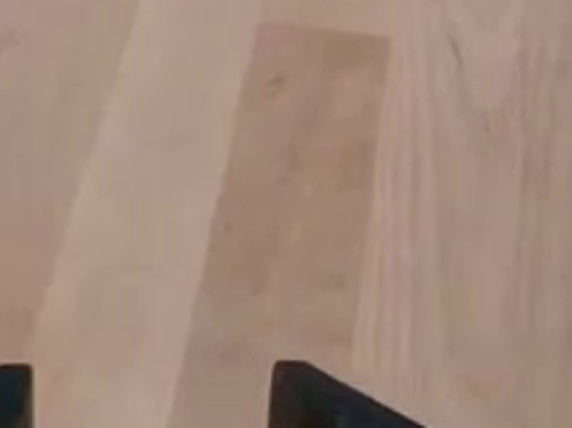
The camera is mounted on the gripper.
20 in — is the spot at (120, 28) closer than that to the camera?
yep
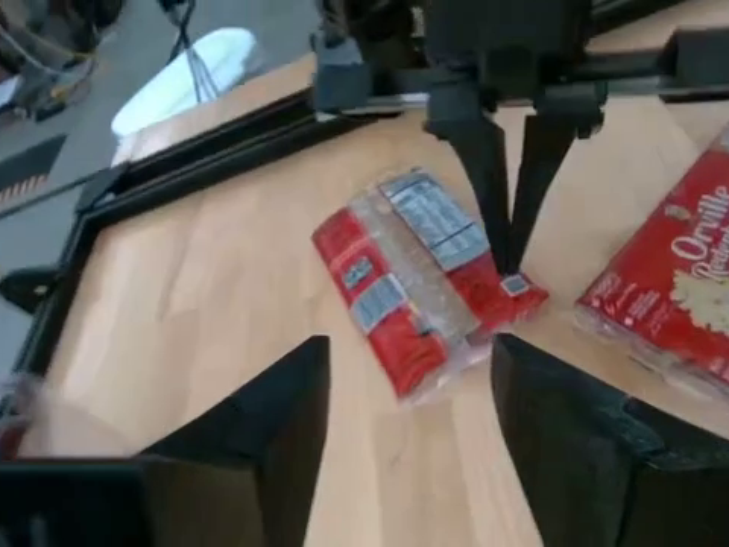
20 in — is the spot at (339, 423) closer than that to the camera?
yep
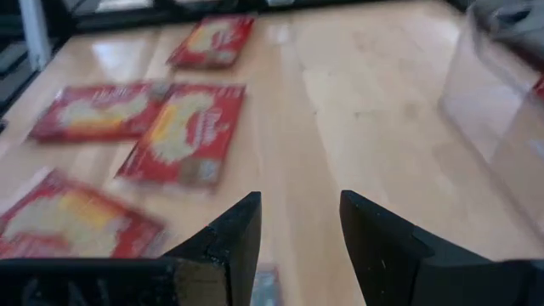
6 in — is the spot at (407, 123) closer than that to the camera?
nope
